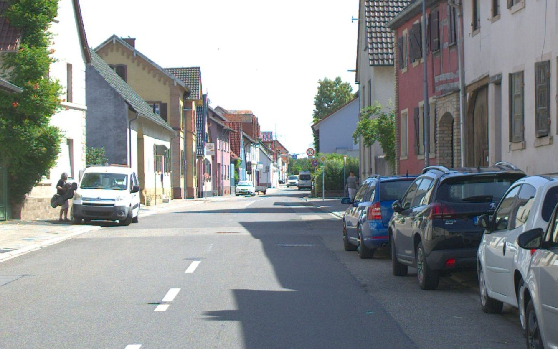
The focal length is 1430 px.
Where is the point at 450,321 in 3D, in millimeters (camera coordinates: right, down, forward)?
(1757, 1498, 14692)

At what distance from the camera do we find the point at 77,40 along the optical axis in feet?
163

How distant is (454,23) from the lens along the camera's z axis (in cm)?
3812

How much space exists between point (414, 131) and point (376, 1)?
1912 cm

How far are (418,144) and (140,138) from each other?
70.1ft

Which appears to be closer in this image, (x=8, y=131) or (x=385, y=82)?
(x=8, y=131)

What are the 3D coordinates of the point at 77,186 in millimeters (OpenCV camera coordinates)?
(-6351, 366, 44994)

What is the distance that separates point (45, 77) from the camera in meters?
44.0

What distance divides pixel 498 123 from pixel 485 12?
2656mm

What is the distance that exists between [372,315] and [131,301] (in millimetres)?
3035

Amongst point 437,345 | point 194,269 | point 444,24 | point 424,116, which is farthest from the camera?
point 424,116

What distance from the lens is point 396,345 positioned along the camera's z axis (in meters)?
12.7

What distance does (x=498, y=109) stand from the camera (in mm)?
33510

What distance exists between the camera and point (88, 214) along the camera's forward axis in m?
42.8

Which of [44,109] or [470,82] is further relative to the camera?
[44,109]

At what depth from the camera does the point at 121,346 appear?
12.4m

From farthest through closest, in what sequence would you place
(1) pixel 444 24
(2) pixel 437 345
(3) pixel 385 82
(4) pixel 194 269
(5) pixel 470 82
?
1. (3) pixel 385 82
2. (1) pixel 444 24
3. (5) pixel 470 82
4. (4) pixel 194 269
5. (2) pixel 437 345

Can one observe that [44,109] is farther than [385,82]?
No

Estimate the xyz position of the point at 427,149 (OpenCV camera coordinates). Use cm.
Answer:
(450, -77, 4356)

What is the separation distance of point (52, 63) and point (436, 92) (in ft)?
38.6

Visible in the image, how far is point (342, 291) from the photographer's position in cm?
1831

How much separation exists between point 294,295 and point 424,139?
2710cm

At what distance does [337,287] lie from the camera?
1893 centimetres
